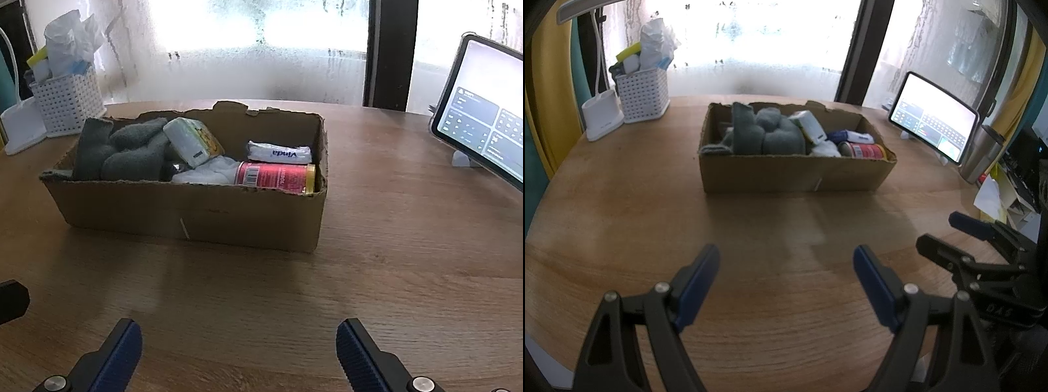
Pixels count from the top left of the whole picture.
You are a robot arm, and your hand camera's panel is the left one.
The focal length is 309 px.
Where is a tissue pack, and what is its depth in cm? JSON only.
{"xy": [280, 153], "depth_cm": 24.2}
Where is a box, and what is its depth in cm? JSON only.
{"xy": [194, 217], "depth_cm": 23.9}
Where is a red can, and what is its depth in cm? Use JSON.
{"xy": [274, 176], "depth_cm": 22.7}
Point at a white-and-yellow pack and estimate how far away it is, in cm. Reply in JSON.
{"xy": [194, 141], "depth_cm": 24.9}
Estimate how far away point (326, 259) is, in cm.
24.2
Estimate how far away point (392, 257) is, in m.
0.236
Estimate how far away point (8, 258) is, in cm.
26.9
